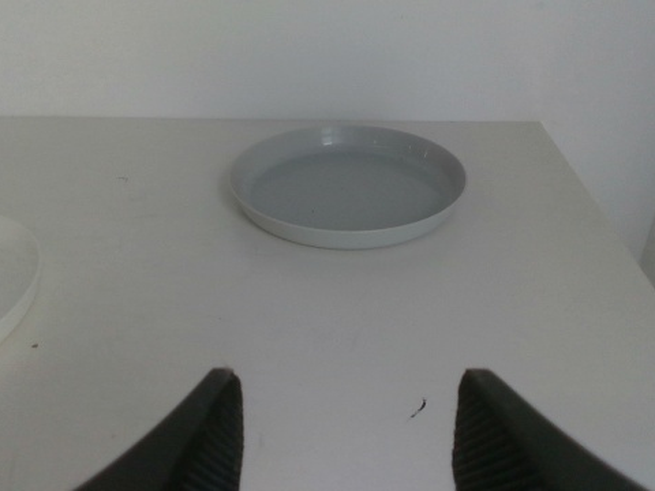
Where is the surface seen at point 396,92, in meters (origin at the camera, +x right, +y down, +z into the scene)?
(0.068, -0.153, 0.618)

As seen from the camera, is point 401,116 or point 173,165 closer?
point 173,165

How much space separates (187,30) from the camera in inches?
23.06

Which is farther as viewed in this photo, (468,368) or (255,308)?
(255,308)

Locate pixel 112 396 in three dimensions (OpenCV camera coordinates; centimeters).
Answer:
(-10.9, 7.7, 31.1)

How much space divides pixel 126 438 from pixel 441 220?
10.22 inches

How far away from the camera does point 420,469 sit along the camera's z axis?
0.902ft

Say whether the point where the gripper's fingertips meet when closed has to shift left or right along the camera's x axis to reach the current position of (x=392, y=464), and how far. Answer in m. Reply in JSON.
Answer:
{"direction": "right", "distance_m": 0.025}

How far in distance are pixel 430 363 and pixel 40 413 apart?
20.0 cm

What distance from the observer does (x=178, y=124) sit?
2.070ft

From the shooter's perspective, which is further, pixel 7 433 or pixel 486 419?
pixel 7 433

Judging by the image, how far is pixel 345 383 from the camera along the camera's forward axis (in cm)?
32.0

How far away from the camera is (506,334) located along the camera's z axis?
0.353 meters

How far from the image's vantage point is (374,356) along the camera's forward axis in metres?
0.337

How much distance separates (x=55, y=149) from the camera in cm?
57.4

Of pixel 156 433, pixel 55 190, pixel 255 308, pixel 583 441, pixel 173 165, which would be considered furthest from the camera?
pixel 173 165

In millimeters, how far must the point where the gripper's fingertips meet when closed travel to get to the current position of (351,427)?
184

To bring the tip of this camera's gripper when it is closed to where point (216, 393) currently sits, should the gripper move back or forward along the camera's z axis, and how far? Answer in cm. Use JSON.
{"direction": "back", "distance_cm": 1.9}

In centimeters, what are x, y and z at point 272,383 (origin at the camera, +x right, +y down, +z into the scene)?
(-2.9, 7.2, 31.9)

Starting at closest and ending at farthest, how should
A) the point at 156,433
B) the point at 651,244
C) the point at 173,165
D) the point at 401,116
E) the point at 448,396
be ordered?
1. the point at 156,433
2. the point at 448,396
3. the point at 173,165
4. the point at 401,116
5. the point at 651,244

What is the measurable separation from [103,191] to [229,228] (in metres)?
0.125

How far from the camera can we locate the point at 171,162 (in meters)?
0.551

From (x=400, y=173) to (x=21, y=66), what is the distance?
0.391 meters

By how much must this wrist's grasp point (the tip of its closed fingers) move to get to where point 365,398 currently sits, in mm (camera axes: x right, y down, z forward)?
(15, 45, 192)

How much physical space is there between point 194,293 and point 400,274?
13.3 centimetres

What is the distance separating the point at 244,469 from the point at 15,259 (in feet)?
0.792

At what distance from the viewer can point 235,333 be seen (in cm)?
35.3
